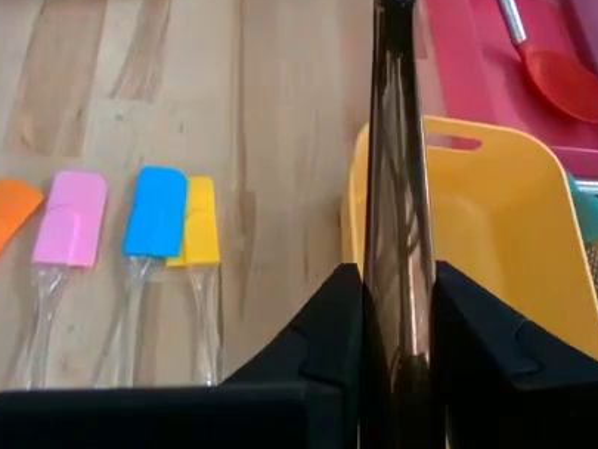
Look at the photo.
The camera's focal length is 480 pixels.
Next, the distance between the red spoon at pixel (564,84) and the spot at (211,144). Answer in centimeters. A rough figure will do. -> 33 cm
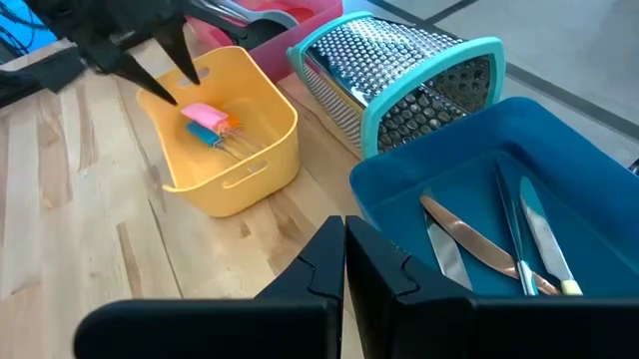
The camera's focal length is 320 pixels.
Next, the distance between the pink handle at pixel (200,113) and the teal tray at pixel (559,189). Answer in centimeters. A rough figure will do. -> 40 cm
